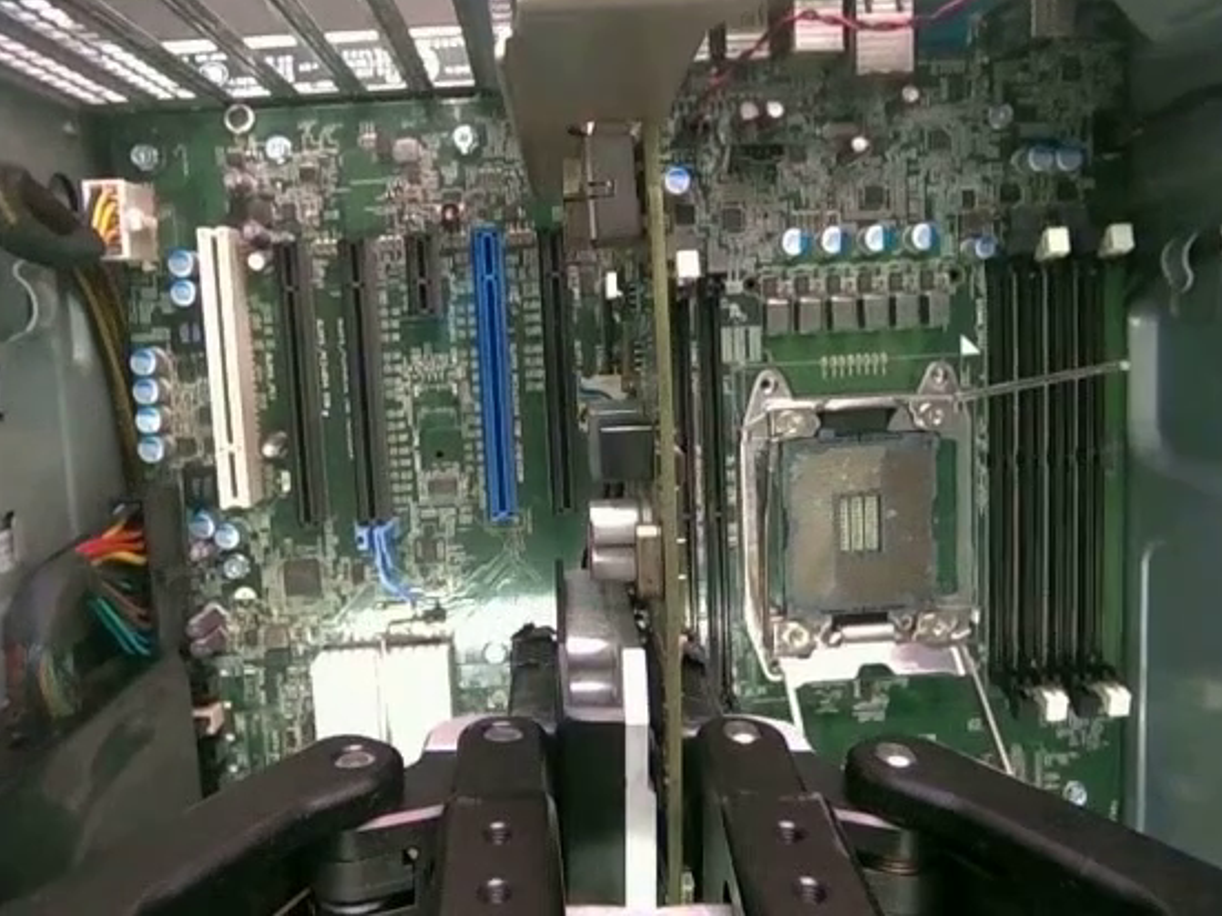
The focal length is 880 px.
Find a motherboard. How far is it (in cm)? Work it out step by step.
Location: (398, 367)
Edges: (140, 406), (1123, 406)
Size in the image = 1123 − 140 = 983 px
True size ≈ 31.4 cm
Distance = focal length × true size ÷ size in the image = 880 × 31.4 ÷ 983 = 28.1 cm
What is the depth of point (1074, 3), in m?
0.252
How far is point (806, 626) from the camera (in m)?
0.281
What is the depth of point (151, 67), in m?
0.227
